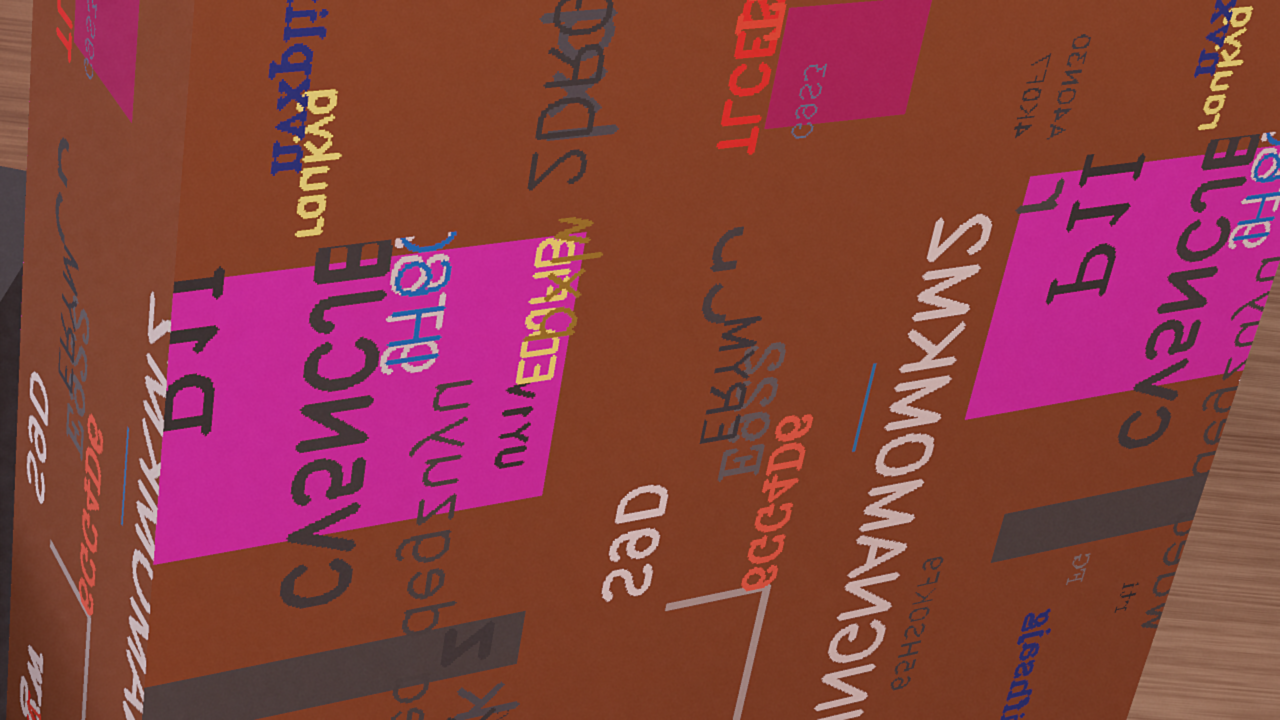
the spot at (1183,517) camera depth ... 42.5 centimetres
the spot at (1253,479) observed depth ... 184.1 centimetres
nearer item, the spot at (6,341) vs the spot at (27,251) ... the spot at (27,251)
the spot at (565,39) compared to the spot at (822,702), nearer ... the spot at (565,39)
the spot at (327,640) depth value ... 34.7 centimetres
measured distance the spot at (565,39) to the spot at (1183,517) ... 16.4 centimetres
